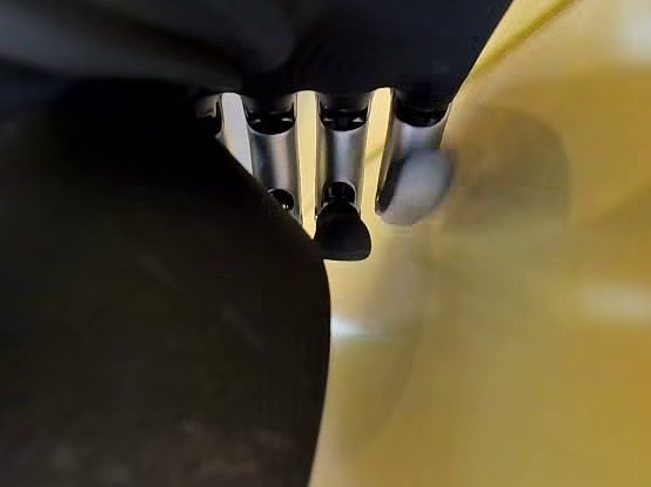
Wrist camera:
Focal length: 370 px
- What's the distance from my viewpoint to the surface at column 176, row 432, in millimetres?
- It's about 46 mm away.
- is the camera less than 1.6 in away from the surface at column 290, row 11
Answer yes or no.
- no
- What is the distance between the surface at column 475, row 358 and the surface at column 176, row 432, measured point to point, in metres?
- Best guess: 0.084 m.
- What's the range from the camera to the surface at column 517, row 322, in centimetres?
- The camera is 9.5 cm from the surface at column 517, row 322.
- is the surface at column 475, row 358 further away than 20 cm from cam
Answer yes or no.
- no
